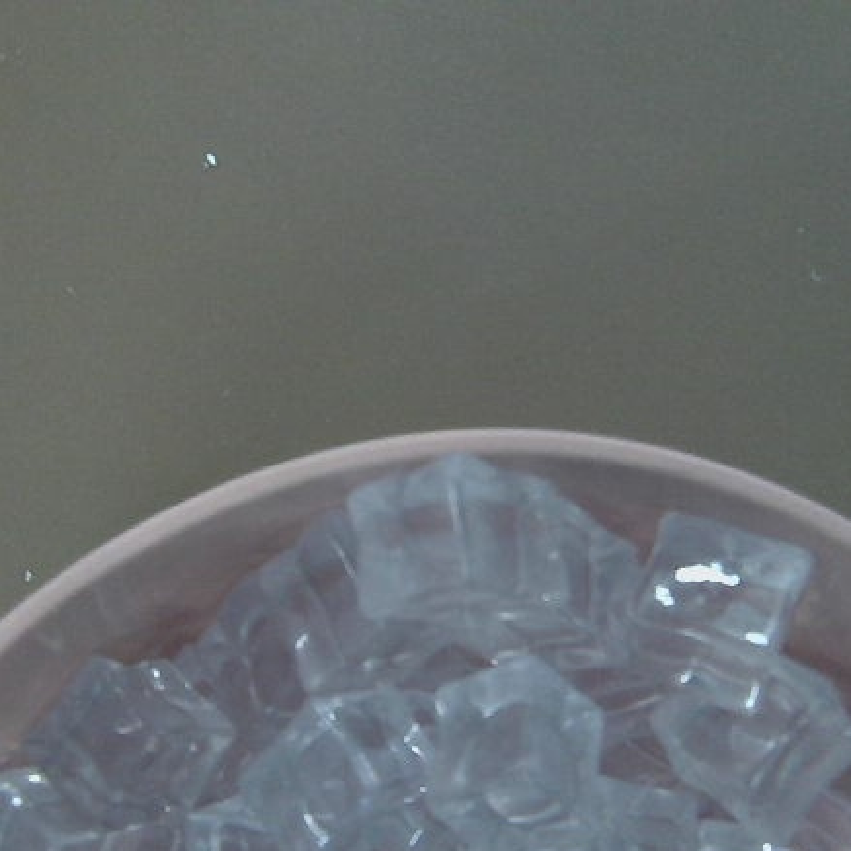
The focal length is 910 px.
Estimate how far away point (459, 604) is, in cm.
13.0
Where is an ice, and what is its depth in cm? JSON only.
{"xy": [518, 732], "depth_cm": 14.8}
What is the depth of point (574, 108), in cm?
23.9
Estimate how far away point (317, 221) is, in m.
0.230
